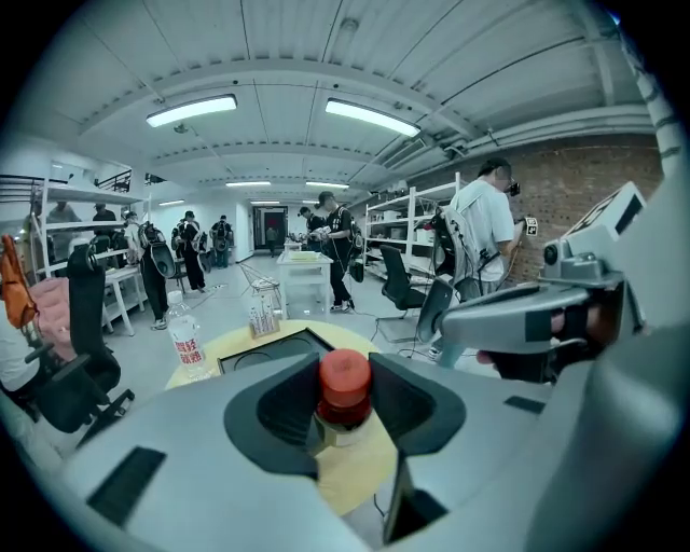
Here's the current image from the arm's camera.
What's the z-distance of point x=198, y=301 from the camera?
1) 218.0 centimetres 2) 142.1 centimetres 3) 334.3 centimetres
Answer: 1
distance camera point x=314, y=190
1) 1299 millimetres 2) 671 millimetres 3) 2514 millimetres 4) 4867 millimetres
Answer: 4
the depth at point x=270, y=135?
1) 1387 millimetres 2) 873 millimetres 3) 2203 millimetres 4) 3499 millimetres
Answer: 3
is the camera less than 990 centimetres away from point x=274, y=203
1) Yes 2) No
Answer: 1
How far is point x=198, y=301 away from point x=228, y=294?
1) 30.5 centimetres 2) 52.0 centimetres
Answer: 2
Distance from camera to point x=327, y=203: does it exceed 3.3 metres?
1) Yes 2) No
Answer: 2
